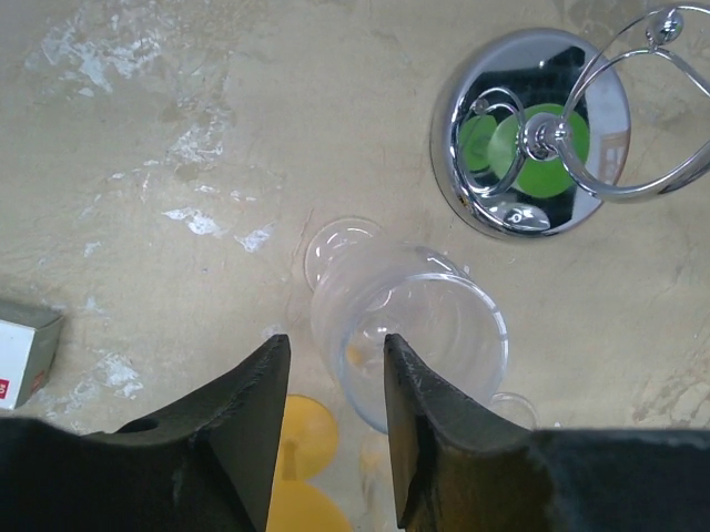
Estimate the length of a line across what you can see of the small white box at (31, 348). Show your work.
True size ≈ 5.6 cm
Endpoints: (31, 307), (31, 395)
Apparent size = 395 - 307 = 88 px
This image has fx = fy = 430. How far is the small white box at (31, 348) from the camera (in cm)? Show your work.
Depth = focal length * true size / apparent size = 430 * 5.6 / 88 = 27.4 cm
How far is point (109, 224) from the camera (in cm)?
28.4
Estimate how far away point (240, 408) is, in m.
0.08
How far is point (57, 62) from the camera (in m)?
0.26
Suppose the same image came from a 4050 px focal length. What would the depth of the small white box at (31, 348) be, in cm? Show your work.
Depth = focal length * true size / apparent size = 4050 * 5.6 / 88 = 257.7 cm
